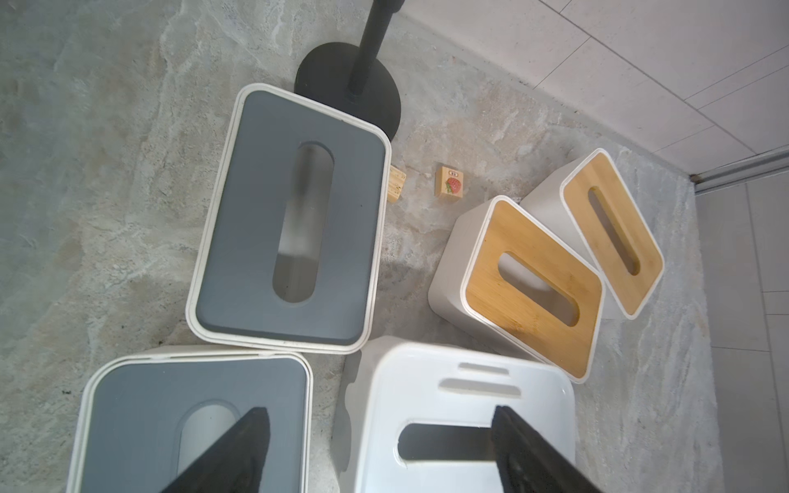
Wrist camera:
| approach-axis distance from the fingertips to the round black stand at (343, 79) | 0.263 metres |
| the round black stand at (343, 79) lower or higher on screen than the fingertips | higher |
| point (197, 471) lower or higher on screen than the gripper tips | lower |
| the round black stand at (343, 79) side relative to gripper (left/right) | left |
